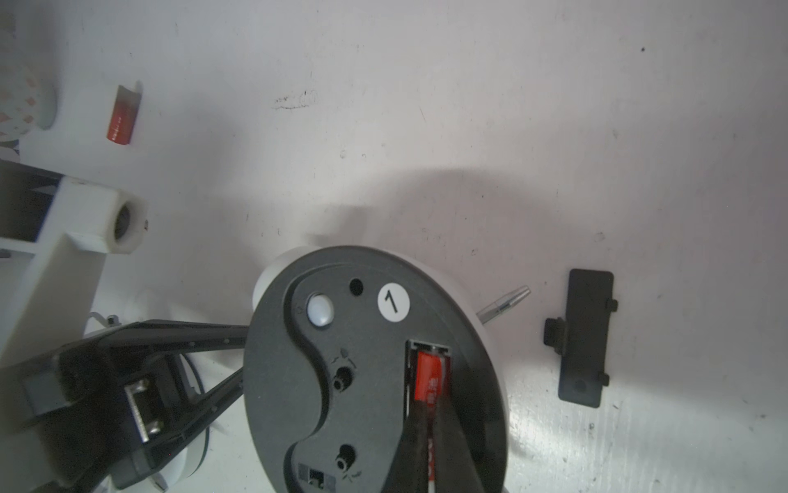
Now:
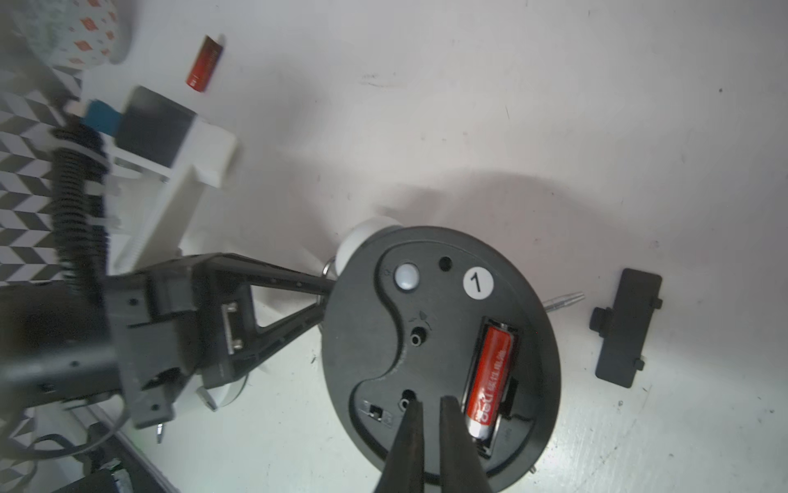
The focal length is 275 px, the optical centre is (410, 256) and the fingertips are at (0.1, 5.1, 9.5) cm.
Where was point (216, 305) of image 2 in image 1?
[117, 389]
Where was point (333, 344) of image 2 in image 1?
[257, 406]
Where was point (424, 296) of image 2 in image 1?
[342, 330]
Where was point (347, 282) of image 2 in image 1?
[258, 331]
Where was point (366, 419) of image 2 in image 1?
[308, 488]
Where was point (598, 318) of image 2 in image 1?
[551, 331]
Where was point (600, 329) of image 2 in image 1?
[555, 344]
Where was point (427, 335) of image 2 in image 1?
[353, 375]
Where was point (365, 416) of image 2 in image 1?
[307, 485]
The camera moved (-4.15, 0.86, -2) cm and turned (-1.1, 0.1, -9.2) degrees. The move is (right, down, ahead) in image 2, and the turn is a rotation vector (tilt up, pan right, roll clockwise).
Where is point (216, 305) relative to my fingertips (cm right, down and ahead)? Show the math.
Match in image 1: (117, 389)
Lens distortion: small
Corrected for the turn = (117, 389) rotated by (1.1, -0.1, 9.2) degrees = (101, 335)
Disparity in x = 101 - 216 = -115 px
Pixels from centre = 101 - 410 = -309 px
Depth = (focal length * move right - pixels from centre * move ahead) / disparity = (275 * (-4.15) - (-309) * (-2)) / (-115) = (-1141.25 - 618) / (-115) = -1759.25 / (-115) = 15.3 cm
Right of the camera ≈ -10.8 cm
Down from the camera ≈ 2.5 cm
From the fingertips = (right, down, depth) - fingertips = (-10.8, 2.5, 15.3) - (0.1, 5.1, 9.5) = (-10.9, -2.6, 5.8) cm
Is that point where the fingertips would close? no
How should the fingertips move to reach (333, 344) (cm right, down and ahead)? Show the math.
Match in image 1: (257, 406)
Lens distortion: small
Corrected for the turn = (257, 406) rotated by (1.1, -0.1, 9.2) degrees = (236, 373)
Disparity in x = 236 - 333 = -97 px
Pixels from centre = 236 - 410 = -174 px
Depth = (focal length * move right - pixels from centre * move ahead) / disparity = (275 * (-4.15) - (-174) * (-2)) / (-97) = (-1141.25 - 348) / (-97) = -1489.25 / (-97) = 15.4 cm
Right of the camera ≈ -4.3 cm
Down from the camera ≈ 4.6 cm
From the fingertips = (right, down, depth) - fingertips = (-4.3, 4.6, 15.4) - (0.1, 5.1, 9.5) = (-4.4, -0.5, 5.9) cm
Is that point where the fingertips would close? no
